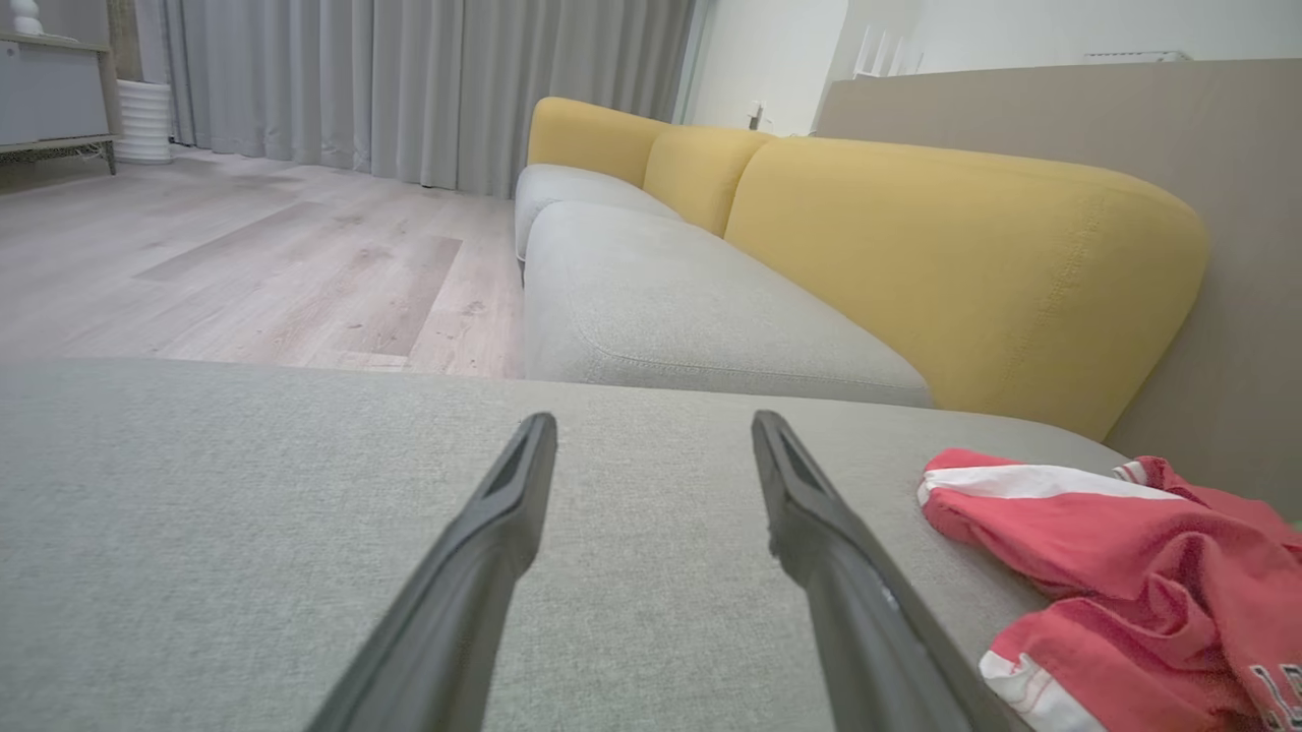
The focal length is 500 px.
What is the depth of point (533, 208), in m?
1.632
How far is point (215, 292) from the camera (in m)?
1.215
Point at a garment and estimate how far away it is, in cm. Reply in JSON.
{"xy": [1160, 649], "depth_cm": 19.1}
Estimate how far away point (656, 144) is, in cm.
246.8
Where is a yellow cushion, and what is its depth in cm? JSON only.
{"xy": [1014, 265], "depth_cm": 68.1}
